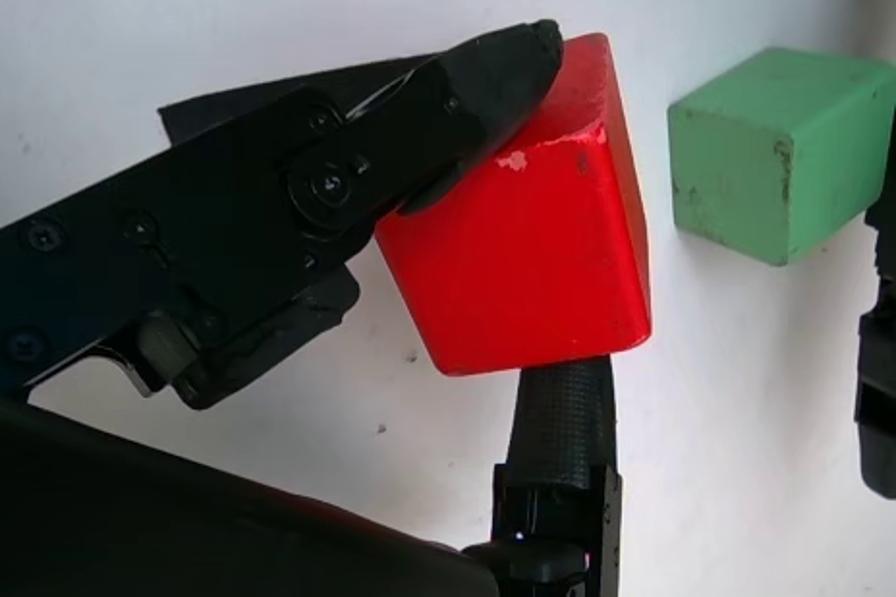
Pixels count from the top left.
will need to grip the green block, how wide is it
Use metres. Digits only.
0.066

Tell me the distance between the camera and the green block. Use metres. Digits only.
0.216

